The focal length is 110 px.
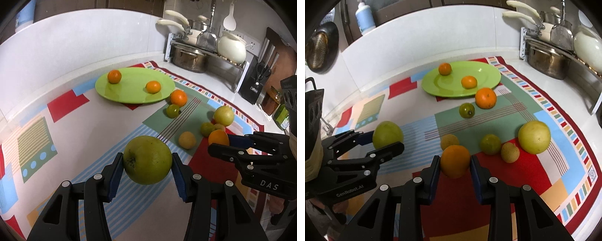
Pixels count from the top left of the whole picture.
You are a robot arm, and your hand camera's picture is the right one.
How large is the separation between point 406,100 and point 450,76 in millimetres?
149

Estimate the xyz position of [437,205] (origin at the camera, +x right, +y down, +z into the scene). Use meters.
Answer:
(-0.023, 0.101, 0.122)

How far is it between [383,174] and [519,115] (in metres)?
0.274

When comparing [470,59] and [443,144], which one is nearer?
[443,144]

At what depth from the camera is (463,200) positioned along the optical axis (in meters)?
0.123

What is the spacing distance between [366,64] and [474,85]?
394 mm

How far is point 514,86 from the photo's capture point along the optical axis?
0.260 metres

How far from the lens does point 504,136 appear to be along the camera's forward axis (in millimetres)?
173

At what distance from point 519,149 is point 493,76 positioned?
206mm

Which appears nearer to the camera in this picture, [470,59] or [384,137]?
[384,137]

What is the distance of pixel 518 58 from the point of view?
15.89 inches

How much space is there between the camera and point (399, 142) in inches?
5.33

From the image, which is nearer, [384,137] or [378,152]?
[378,152]

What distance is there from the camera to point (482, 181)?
0.072m

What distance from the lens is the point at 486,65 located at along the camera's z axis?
317 millimetres

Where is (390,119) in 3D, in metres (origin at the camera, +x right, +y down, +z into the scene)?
(-0.158, -0.021, 0.247)

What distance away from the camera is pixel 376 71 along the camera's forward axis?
311 millimetres
